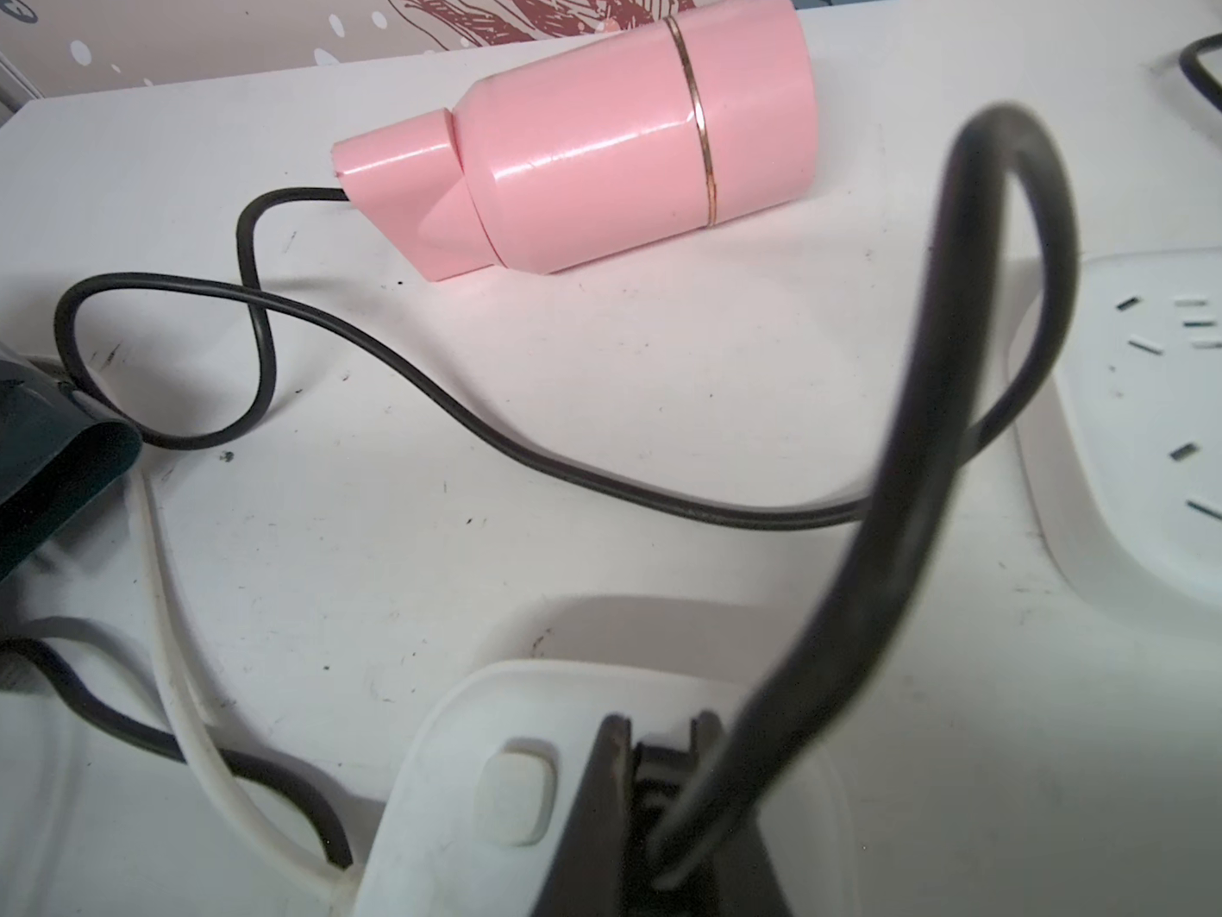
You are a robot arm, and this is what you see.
### I'd like the real length of the pink dryer at x=599, y=135, please. I need it in cm.
close to 15.5 centimetres

### Depth estimate for the plug at x=649, y=785, please. I need it in cm.
Roughly 8.3 centimetres from the viewpoint.

### Estimate the camera's range to the pink dryer at x=599, y=135. I need it in cm.
Somewhere near 18.8 centimetres.

### How far is the pink dryer at x=599, y=135 from the strip at x=463, y=710, in cm?
About 15.9 centimetres, straight-line.

